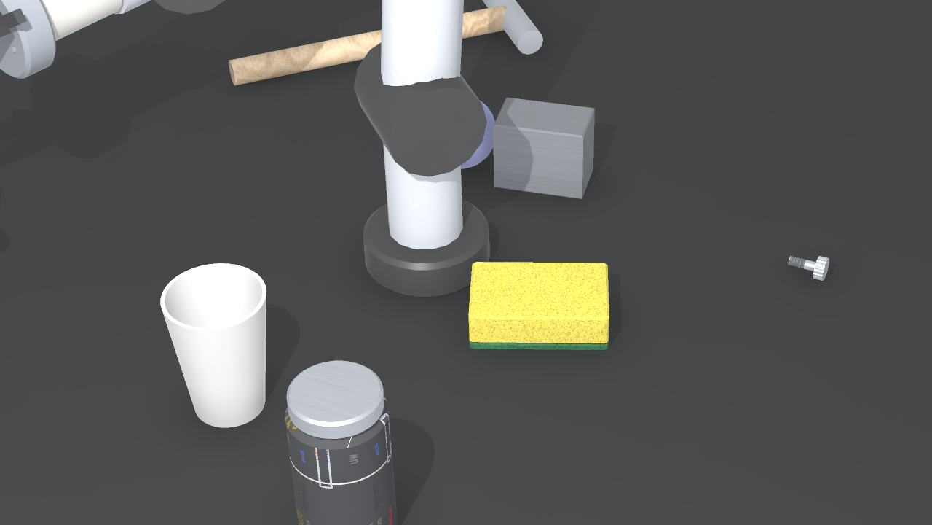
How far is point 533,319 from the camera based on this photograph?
1.32m

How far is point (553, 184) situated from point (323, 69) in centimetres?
30.9

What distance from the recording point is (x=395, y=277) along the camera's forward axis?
1388 millimetres

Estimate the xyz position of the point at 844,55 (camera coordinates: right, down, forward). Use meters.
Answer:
(0.371, -0.203, 1.674)

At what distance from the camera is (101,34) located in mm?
1744

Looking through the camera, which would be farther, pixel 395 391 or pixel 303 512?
pixel 395 391

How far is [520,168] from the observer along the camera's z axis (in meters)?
1.49

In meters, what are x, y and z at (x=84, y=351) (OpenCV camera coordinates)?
(-0.303, 0.070, 1.357)

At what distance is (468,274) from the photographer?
1.40 meters

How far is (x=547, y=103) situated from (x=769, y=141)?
21.7 centimetres

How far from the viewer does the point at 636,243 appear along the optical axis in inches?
56.97

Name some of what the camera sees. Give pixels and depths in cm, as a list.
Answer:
- bolt [812,265]: 139.7 cm
- jar [341,446]: 110.7 cm

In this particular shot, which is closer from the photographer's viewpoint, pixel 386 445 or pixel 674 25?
pixel 386 445

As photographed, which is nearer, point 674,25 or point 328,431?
point 328,431

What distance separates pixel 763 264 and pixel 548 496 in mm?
321

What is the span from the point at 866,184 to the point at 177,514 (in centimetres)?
67.5

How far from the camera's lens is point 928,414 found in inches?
50.14

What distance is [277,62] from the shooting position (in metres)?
1.65
